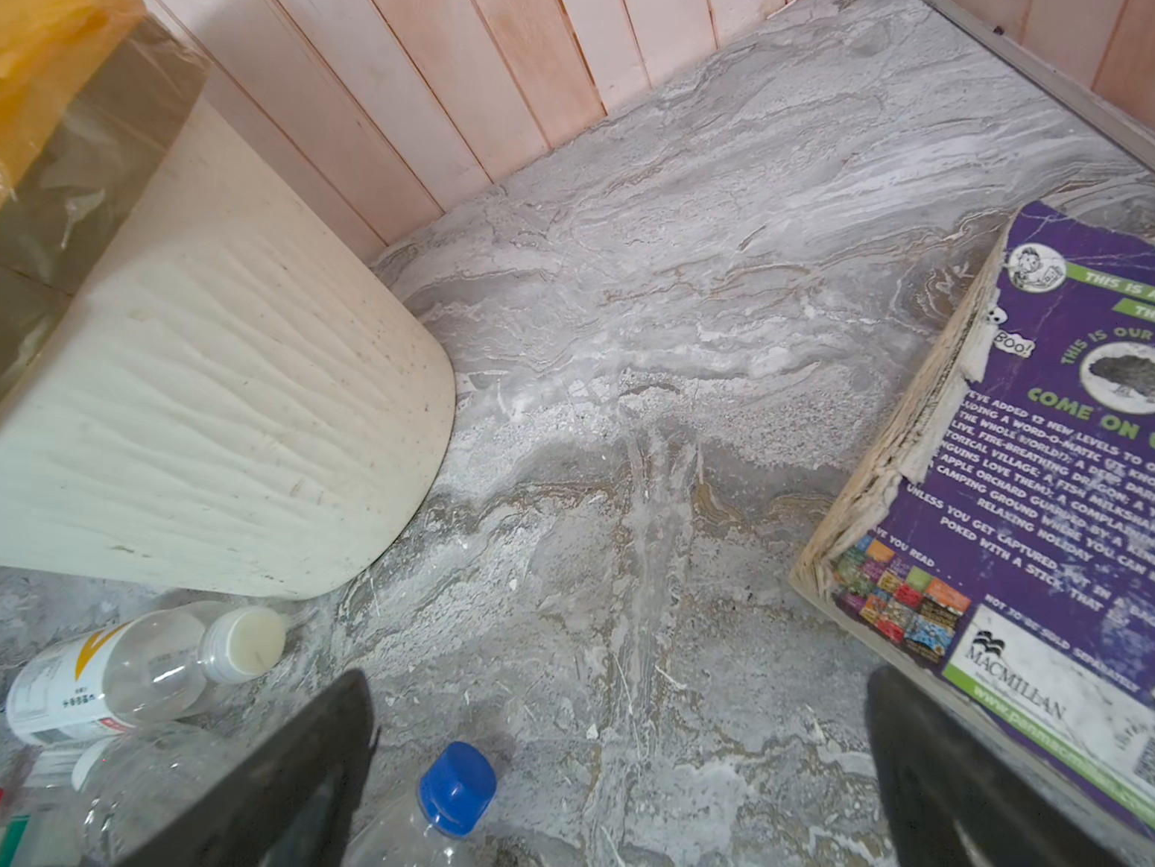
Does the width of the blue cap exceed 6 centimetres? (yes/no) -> No
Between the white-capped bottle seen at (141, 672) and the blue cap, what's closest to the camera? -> Should be the blue cap.
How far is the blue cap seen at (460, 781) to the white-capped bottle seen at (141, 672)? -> 23.8 centimetres
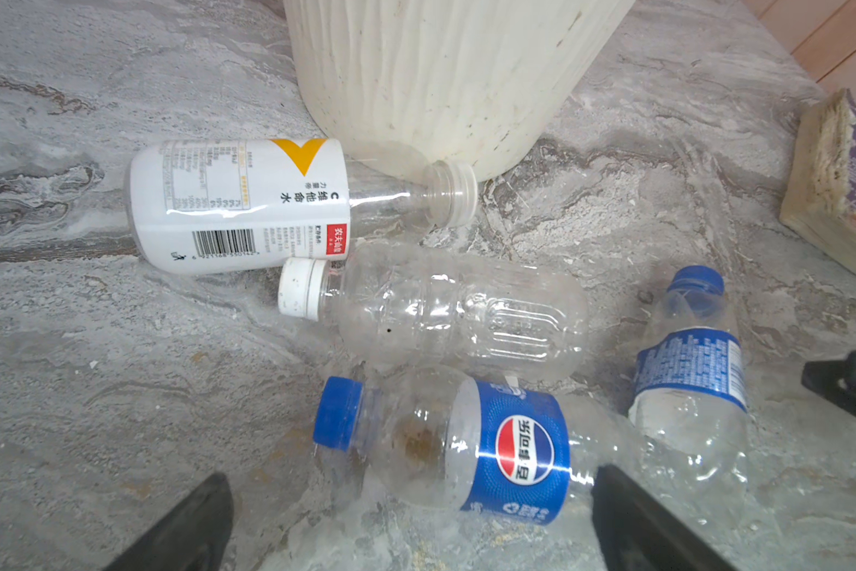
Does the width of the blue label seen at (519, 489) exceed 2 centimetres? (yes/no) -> Yes
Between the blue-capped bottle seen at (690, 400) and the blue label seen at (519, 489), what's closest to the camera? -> Should be the blue label.
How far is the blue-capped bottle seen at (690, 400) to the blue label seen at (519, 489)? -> 10.4 centimetres
